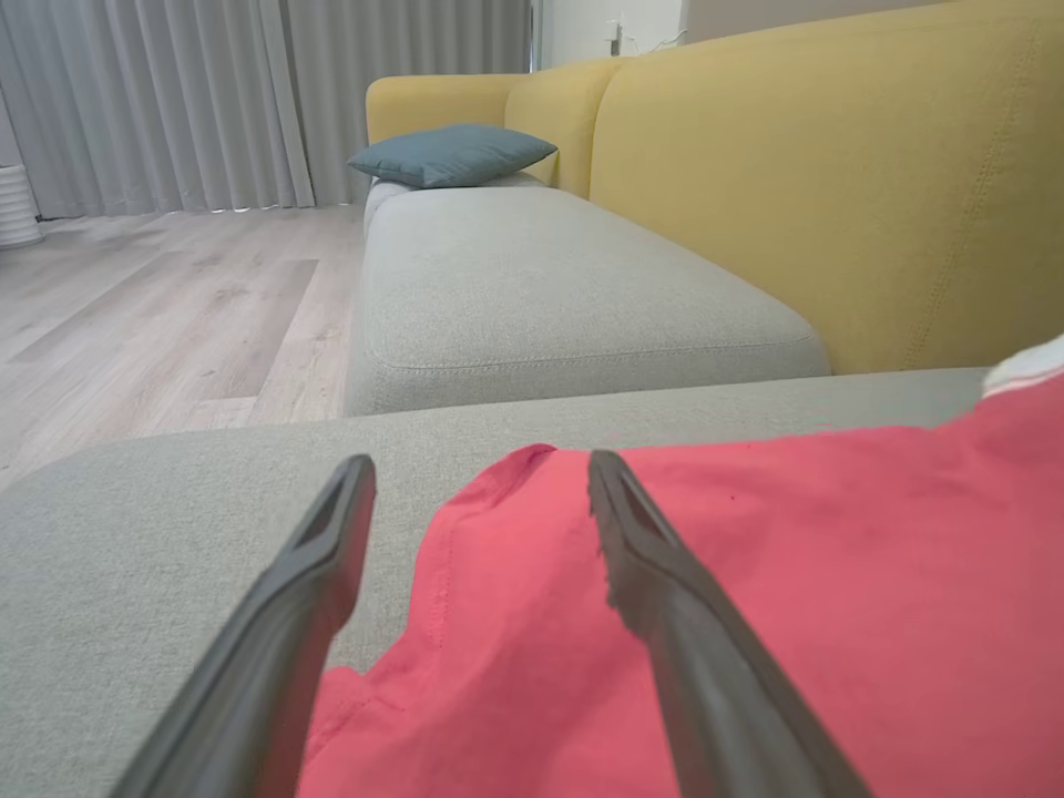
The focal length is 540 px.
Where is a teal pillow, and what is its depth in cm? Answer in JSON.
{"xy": [456, 156], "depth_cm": 151.6}
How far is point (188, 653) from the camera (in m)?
0.220
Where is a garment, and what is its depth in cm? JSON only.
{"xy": [948, 563], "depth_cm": 19.8}
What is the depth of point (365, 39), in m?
3.059
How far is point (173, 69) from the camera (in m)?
2.982
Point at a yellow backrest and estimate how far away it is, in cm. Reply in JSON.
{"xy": [913, 162], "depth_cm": 54.3}
